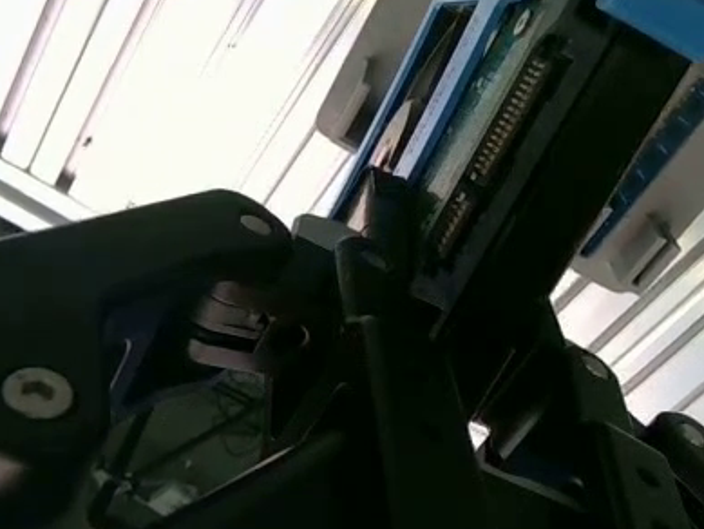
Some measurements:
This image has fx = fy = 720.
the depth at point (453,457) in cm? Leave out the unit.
8.0
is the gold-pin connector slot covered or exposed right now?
It's exposed, with its row of contacts visible.
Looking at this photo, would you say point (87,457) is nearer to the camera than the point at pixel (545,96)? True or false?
True
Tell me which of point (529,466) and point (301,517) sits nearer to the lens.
point (301,517)
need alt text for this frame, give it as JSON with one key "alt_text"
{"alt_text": "Wrist camera view of a black gripper up against a blue-edged device with a row of metallic contacts, with a bright ribbed surface behind"}
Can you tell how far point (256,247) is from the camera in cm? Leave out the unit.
10.6
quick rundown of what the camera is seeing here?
Dark mechanical gripper parts fill the lower half, with a few round screw heads showing. At the upper right they meet a tilted device with blue edges, a circuit board and a row of metallic contacts. The background is a very bright, ribbed white surface with some grey plastic parts in front of it.
